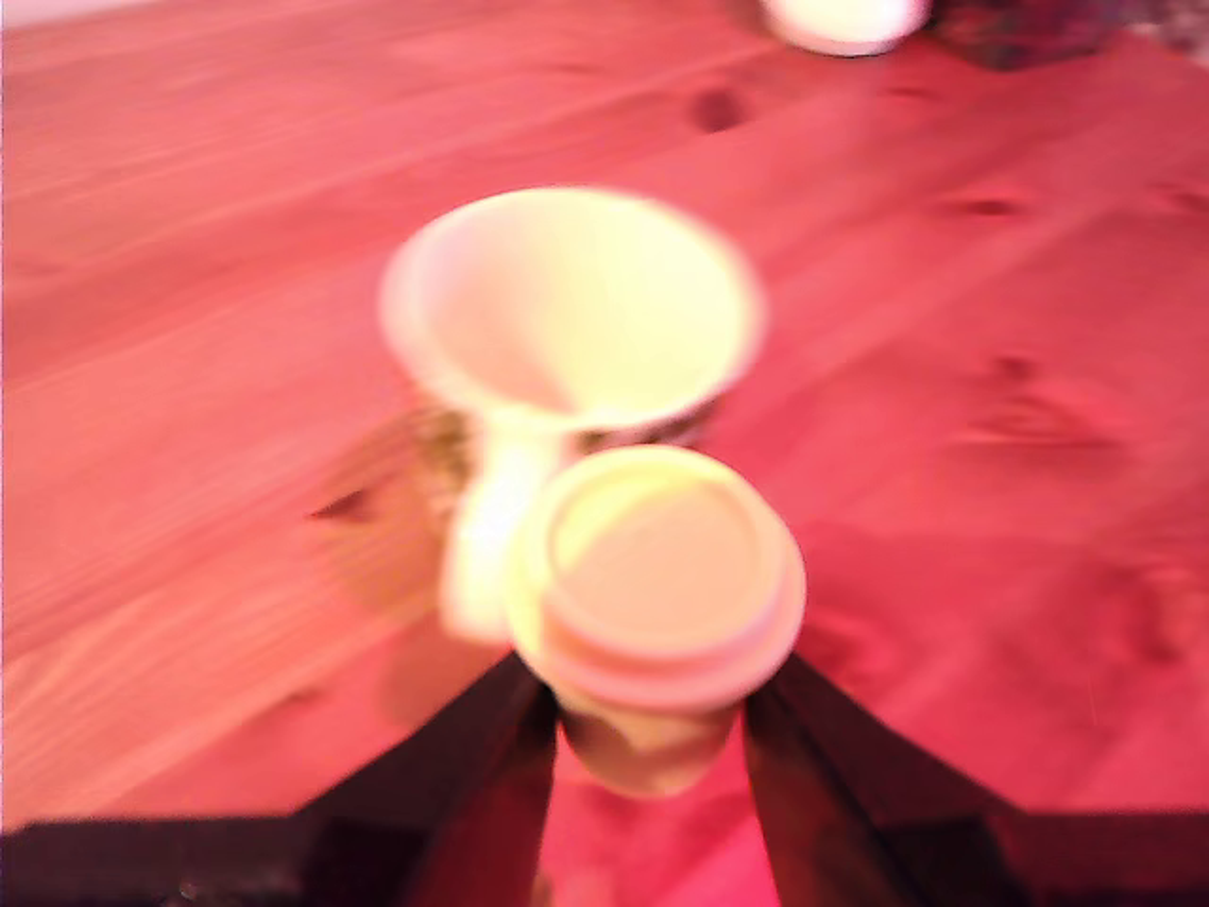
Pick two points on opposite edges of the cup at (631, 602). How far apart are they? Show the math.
Physical span ≈ 3.1 cm
Edge pixels: (522, 526), (754, 688)
Span in pixels = sqrt((754 - 522)^2 + (688 - 526)^2) = 283 px
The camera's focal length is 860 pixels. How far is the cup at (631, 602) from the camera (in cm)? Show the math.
Distance from the camera = focal length * physical span / span in pixels = 860 * 3.1 / 283 = 9.4 cm
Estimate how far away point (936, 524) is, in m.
0.266
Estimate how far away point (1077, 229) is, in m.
0.376
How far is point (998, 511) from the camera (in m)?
0.272
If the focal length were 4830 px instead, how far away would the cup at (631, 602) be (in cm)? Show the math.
Distance from the camera = focal length * physical span / span in pixels = 4830 * 3.1 / 283 = 52.9 cm
